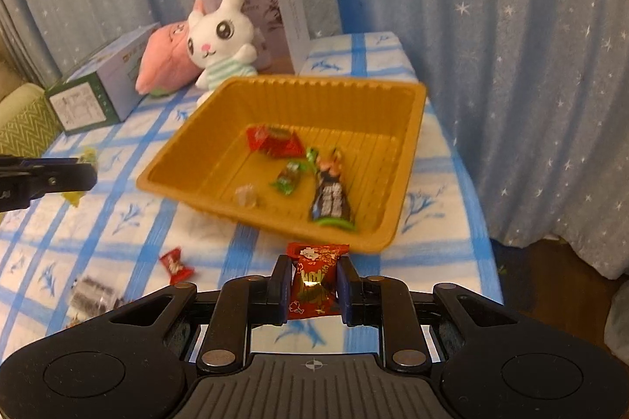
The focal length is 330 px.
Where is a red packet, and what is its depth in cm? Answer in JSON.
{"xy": [313, 292], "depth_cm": 13.3}
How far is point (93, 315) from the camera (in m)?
0.269
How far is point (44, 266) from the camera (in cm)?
34.5
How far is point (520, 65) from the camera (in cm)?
54.2
